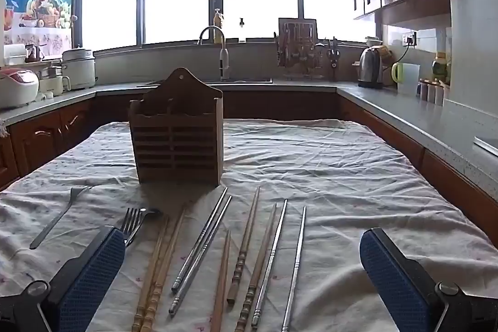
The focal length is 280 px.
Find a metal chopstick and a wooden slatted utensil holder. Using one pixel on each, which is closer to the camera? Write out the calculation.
Metal chopstick: at (292, 289), depth ~ 23.0 cm
Wooden slatted utensil holder: at (175, 127), depth ~ 42.8 cm
Depths: 23.0 < 42.8
Closer to the camera: metal chopstick
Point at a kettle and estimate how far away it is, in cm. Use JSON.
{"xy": [371, 65], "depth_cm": 140.3}
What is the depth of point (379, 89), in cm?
134.8
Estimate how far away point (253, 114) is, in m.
1.516
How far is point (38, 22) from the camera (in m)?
1.633
